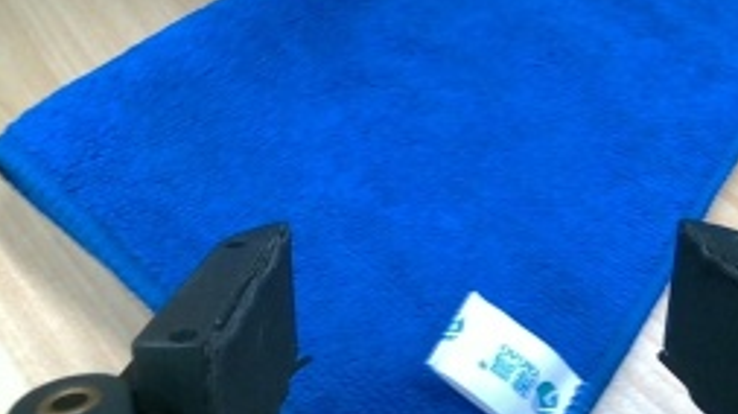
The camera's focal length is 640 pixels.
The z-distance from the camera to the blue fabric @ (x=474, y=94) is 20 centimeters.
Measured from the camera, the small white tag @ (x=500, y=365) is 14 centimeters away.
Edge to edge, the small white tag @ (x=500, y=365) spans 2 centimeters.
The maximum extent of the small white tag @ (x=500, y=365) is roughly 3 centimeters.
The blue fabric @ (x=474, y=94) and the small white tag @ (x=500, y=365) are 9 centimeters apart.
